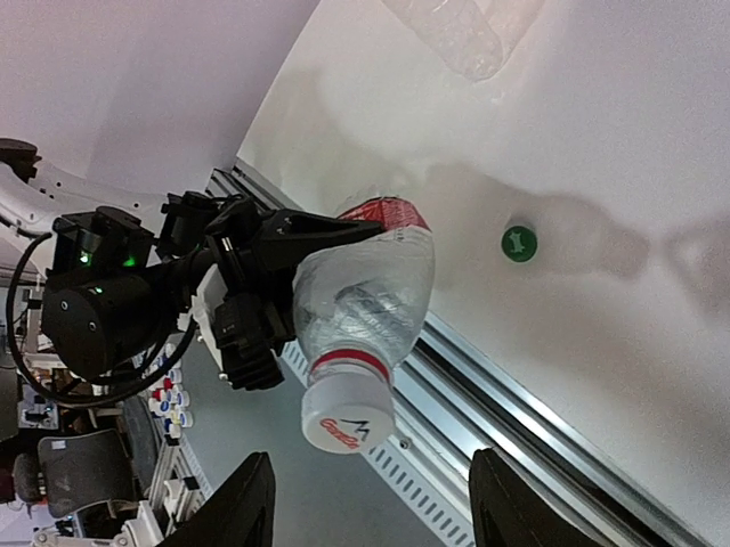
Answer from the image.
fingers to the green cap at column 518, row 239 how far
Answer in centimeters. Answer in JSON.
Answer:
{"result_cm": 25.6}
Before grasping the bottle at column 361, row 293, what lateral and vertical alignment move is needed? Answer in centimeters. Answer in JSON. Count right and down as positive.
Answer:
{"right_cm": -0.3, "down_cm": -0.5}
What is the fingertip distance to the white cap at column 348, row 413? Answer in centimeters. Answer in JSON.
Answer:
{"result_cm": 2.3}
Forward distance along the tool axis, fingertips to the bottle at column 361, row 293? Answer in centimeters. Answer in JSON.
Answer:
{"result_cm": 9.3}
